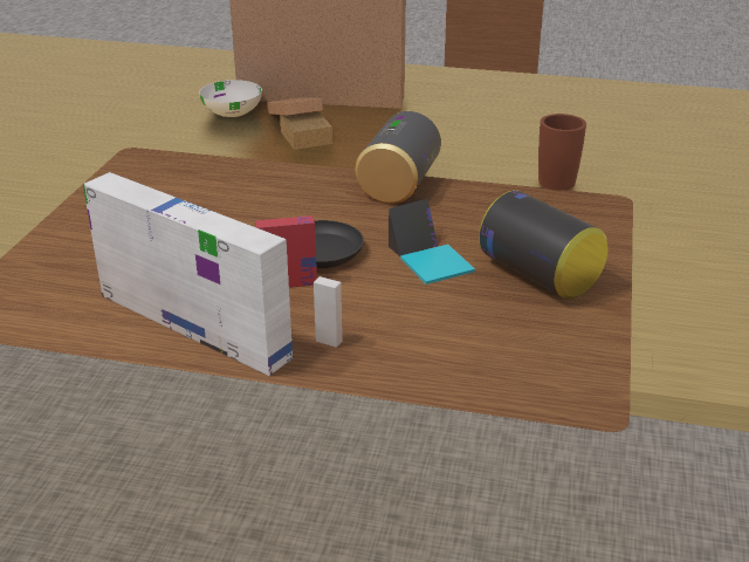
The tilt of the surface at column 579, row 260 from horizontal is 90°.
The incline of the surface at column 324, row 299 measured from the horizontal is 90°.
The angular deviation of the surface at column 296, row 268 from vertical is 0°.
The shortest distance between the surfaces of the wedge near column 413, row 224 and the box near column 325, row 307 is 16.2 cm.
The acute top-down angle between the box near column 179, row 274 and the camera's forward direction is 54°.
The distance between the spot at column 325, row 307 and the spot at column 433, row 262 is 17.8 cm.
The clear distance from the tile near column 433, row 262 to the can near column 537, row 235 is 1.8 cm.
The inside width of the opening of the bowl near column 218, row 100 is 8.4 cm.
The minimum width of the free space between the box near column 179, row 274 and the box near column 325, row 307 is 3.2 cm.
